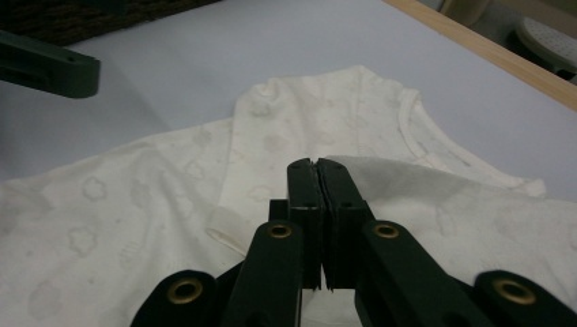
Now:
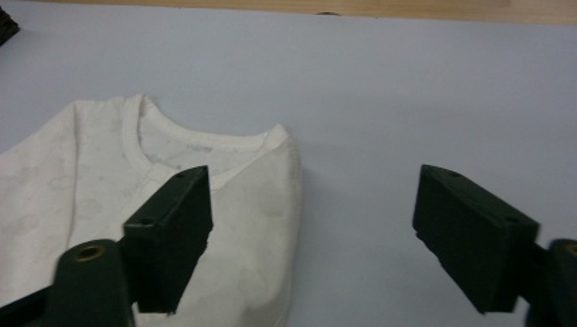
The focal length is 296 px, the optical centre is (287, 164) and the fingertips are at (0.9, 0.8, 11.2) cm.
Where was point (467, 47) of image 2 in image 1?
out of view
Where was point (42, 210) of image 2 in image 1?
[338, 136]
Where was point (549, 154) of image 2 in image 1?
out of view
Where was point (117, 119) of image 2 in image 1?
[393, 98]
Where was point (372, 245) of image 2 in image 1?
out of view
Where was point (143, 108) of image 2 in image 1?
[414, 102]
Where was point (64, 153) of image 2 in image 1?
[352, 101]
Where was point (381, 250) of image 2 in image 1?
out of view
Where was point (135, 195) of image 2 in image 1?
[410, 167]
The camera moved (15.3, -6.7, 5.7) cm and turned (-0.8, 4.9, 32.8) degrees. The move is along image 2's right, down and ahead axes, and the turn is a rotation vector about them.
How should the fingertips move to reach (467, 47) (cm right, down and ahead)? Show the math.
Same point in image 1: out of view, so can't triangulate
Estimated depth ≈ 20.8 cm
Right of the camera ≈ 12.8 cm
Down from the camera ≈ -8.3 cm
From the fingertips = (right, down, depth) - fingertips = (12.8, -8.3, 20.8) - (0.9, 0.8, 11.2) = (11.9, -9.1, 9.6) cm
Would closing now pinch that exact spot? no
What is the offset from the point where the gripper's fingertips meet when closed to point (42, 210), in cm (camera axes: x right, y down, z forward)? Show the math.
Same point in image 1: (338, 136)
Lens distortion: small
Without the rotation = (338, 136) rotated by (0.8, -4.9, -32.8) degrees = (289, 116)
Parallax in x = 289 - 42 = 247 px
Pixels from centre = 289 - 287 = 2 px
Depth = (focal length * move right - pixels from centre * move ahead) / parallax = (296 * 15.3 - 2 * 5.7) / 247 = (4528.8 - 11.4) / 247 = 4517.4 / 247 = 18.3 cm
Right of the camera ≈ -15.3 cm
Down from the camera ≈ 2.9 cm
From the fingertips = (right, down, depth) - fingertips = (-15.3, 2.9, 18.3) - (0.9, 0.8, 11.2) = (-16.2, 2.1, 7.1) cm
Would closing now pinch that exact spot? no
